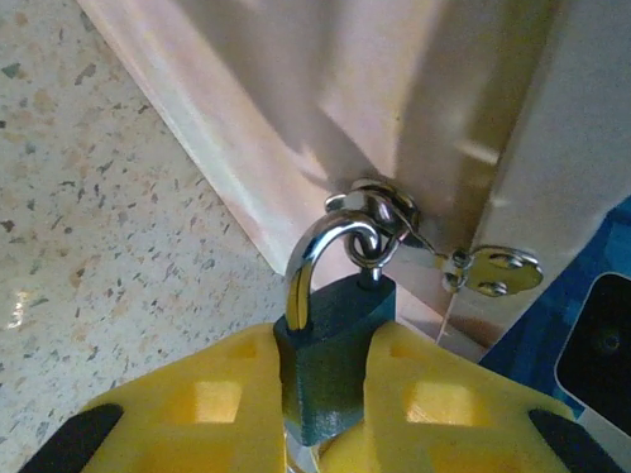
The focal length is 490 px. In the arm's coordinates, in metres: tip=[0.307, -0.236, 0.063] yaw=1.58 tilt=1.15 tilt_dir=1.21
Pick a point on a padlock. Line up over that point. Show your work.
Padlock: pixel (335, 340)
Spot straight below the gripper: (111, 252)
Gap right in the picture ≈ -0.001 m
Gap up in the picture ≈ 0.010 m (measured parallel to the ground, though from here the point appears below the landing spot)
Picture right, in the arm's axes = (cos(yaw), sin(yaw)) = (cos(1.58), sin(1.58)) = (-0.009, 1.000)
Picture up, in the arm's axes = (-sin(yaw), cos(yaw)) = (-1.000, -0.009)
Move = gap right * picture right + gap up * picture up = -0.001 * (-0.009, 1.000) + 0.010 * (-1.000, -0.009) = (-0.010, -0.001) m
Goal = tip + move = (0.307, -0.236) + (-0.010, -0.001) = (0.297, -0.237) m
Distance to move = sqrt((-0.010)^2 + (-0.001)^2) = 0.010 m
Lined up already (within 0.02 m)? 0.010 < 0.02, so yes
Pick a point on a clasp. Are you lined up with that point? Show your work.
Clasp: pixel (374, 201)
Spot straight below the gripper: (111, 252)
Gap right in the picture ≈ 0.021 m
Gap up in the picture ≈ 0.023 m
Picture right, in the arm's axes = (cos(yaw), sin(yaw)) = (cos(1.58), sin(1.58)) = (-0.009, 1.000)
Picture up, in the arm's axes = (-sin(yaw), cos(yaw)) = (-1.000, -0.009)
Move = gap right * picture right + gap up * picture up = 0.021 * (-0.009, 1.000) + 0.023 * (-1.000, -0.009) = (-0.023, 0.021) m
Goal = tip + move = (0.307, -0.236) + (-0.023, 0.021) = (0.284, -0.215) m
Distance to move = sqrt((-0.023)^2 + 0.021^2) = 0.031 m
Lined up (within 0.02 m)? 0.031 >= 0.02, so no
